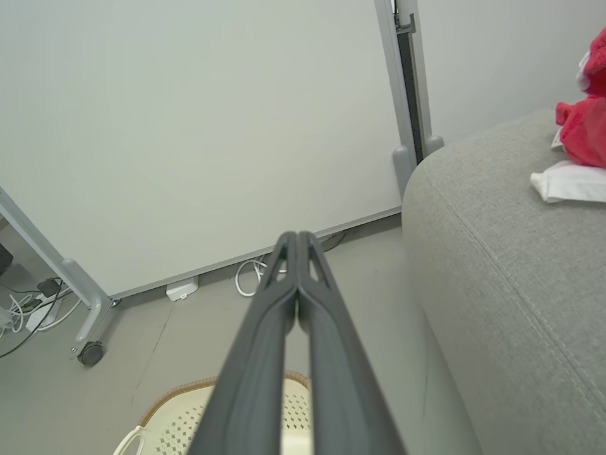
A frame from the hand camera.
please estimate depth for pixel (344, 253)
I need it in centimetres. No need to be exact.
87 centimetres
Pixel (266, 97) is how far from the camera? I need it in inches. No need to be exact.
26 inches
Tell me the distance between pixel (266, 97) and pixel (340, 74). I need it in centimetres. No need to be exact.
16 centimetres
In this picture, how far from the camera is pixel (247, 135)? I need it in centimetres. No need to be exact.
70 centimetres
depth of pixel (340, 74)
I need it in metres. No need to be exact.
0.64 metres
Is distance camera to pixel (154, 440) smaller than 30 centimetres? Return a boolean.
false
